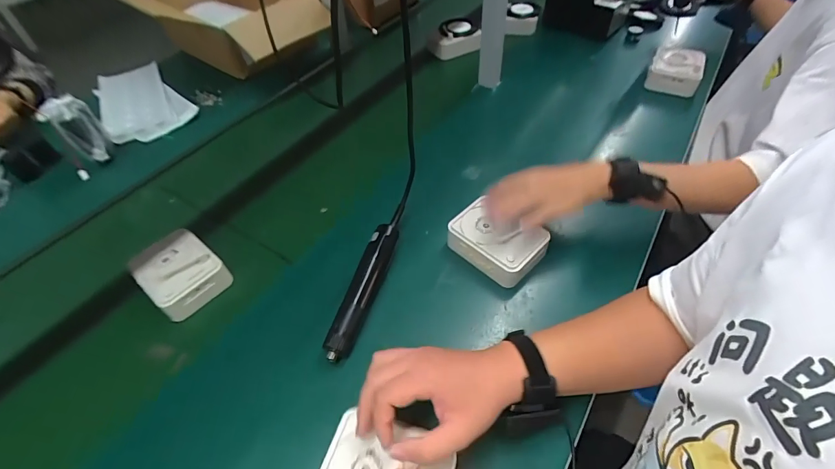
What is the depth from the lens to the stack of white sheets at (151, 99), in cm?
96.4
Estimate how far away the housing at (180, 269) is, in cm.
60.5
